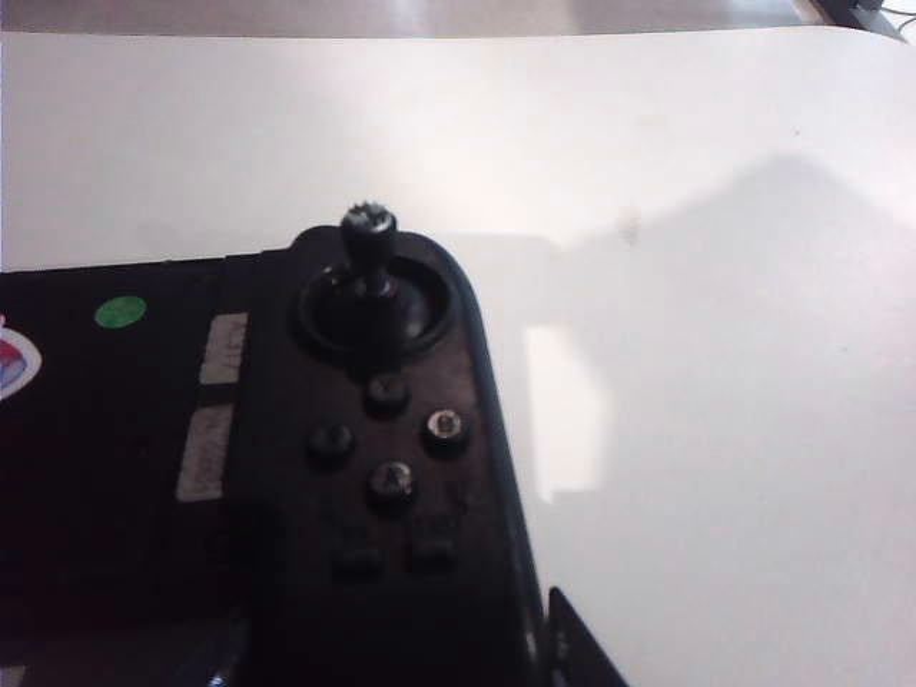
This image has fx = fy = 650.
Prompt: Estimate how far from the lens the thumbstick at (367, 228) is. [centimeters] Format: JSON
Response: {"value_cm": 10.6}

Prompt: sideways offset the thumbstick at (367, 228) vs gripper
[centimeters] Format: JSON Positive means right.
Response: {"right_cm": -0.8}

